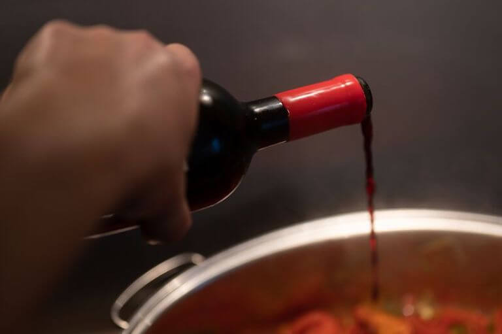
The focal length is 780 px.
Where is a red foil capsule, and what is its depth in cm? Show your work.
Location: (325, 105)
Edges: (289, 115), (370, 95)
Size in pixels = sqrt((370 - 289)^2 + (115 - 95)^2) = 83 px
Real size: about 5.3 cm
Depth = focal length * real size / size in pixels = 780 * 5.3 / 83 = 49.8 cm
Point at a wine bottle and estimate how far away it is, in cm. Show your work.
Location: (257, 133)
Edges: (98, 231), (363, 80)
Size in pixels = sqrt((363 - 98)^2 + (231 - 80)^2) = 305 px
Real size: about 19.3 cm
Depth = focal length * real size / size in pixels = 780 * 19.3 / 305 = 49.4 cm
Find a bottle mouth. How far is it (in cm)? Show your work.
Location: (367, 95)
Edges: (359, 76), (370, 113)
Size in pixels = sqrt((370 - 359)^2 + (113 - 76)^2) = 39 px
Real size: about 2.5 cm
Depth = focal length * real size / size in pixels = 780 * 2.5 / 39 = 50.0 cm
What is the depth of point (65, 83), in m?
0.38
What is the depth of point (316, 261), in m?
0.72
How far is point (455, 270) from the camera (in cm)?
72.7
